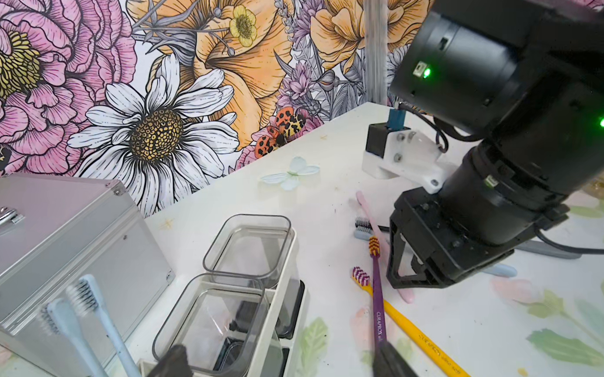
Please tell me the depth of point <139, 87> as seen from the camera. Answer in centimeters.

48.9

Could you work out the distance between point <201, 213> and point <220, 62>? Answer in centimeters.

27.2

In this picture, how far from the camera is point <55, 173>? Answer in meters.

0.453

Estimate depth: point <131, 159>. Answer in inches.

20.4

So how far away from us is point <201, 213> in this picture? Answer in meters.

0.536

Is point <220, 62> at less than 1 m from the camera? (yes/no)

Yes.

